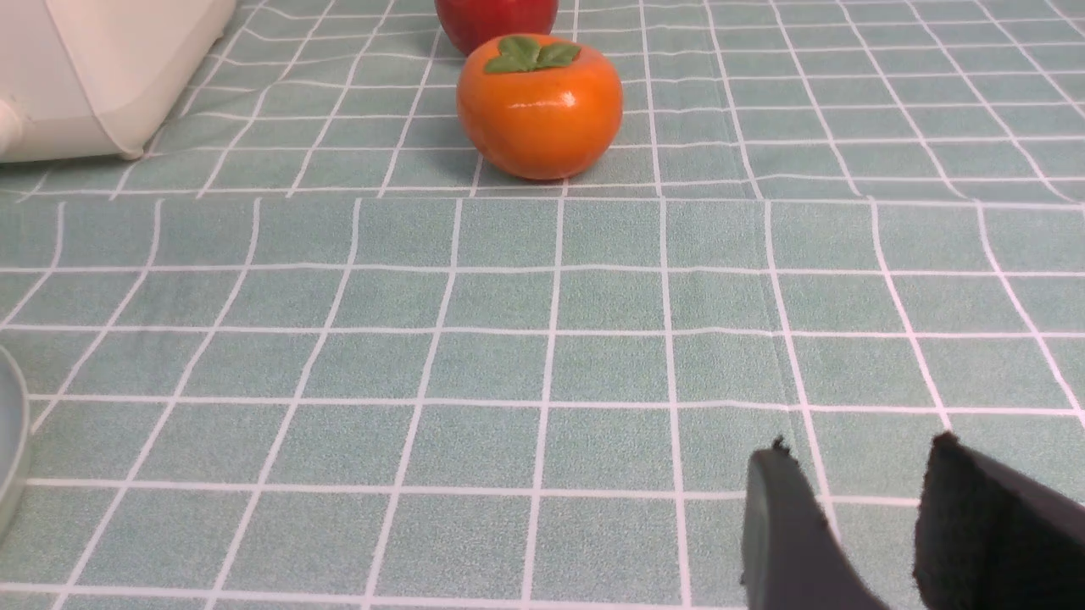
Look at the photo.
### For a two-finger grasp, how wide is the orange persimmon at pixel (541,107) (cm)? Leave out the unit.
8.3

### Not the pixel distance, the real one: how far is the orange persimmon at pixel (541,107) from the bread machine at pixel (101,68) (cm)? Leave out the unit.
22.2

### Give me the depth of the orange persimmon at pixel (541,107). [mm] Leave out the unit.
363

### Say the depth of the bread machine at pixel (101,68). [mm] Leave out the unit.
384

